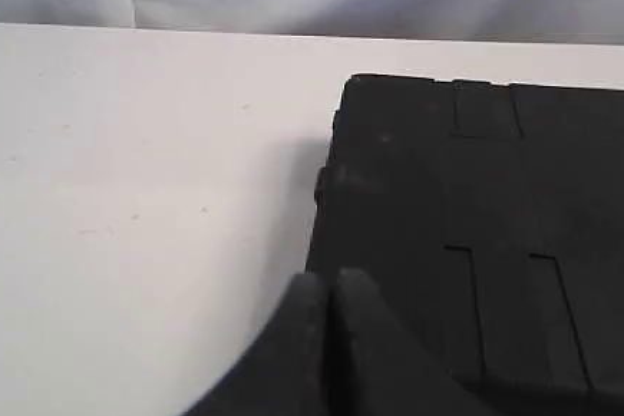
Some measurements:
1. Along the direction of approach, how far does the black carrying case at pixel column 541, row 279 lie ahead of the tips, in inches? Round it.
Around 6 inches forward.
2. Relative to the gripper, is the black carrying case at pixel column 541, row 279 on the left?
Nope.
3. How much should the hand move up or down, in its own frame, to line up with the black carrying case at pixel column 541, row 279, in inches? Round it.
Go 3 inches down.
